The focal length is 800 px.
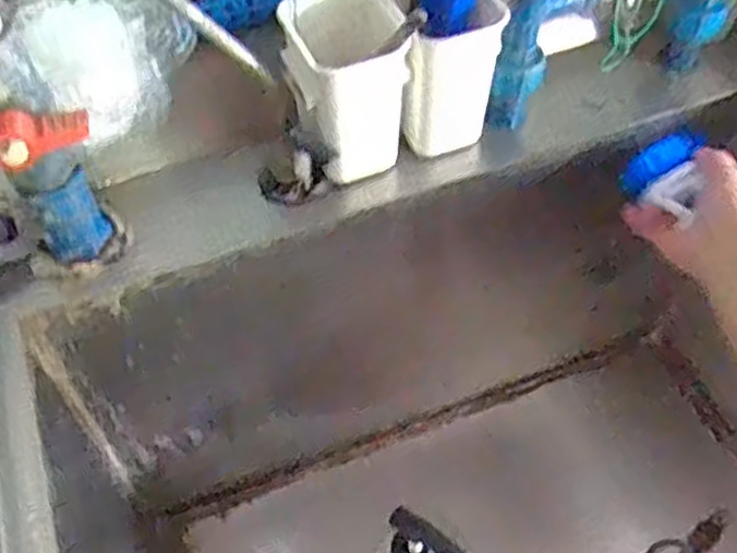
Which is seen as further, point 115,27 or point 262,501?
point 262,501

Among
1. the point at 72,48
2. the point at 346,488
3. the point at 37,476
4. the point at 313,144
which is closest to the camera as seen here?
the point at 37,476

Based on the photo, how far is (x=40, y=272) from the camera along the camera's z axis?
0.565 metres

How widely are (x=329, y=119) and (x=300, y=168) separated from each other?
2.01 inches

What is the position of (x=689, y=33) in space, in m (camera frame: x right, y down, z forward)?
(0.258, -0.196, 0.652)

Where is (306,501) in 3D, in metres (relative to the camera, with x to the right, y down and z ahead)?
(-0.067, 0.244, 0.871)

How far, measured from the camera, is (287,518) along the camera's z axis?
866 millimetres

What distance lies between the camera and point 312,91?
1.745ft

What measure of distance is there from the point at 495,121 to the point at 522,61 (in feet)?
0.178

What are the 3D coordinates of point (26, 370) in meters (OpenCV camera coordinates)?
(-0.225, 0.062, 0.522)

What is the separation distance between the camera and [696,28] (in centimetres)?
64.7

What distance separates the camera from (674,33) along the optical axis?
657 mm

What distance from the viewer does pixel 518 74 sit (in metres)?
0.601

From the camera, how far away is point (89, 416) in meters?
0.662

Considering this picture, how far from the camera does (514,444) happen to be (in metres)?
0.922

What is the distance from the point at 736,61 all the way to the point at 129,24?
49.8 centimetres

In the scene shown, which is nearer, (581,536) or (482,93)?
(482,93)

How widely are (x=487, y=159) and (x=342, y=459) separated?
0.411 meters

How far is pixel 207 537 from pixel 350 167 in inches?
18.68

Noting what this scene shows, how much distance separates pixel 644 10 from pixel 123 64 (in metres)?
0.387

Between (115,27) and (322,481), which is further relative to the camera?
(322,481)

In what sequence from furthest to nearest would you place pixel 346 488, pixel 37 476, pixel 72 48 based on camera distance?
1. pixel 346 488
2. pixel 72 48
3. pixel 37 476

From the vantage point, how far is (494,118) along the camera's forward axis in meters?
0.627
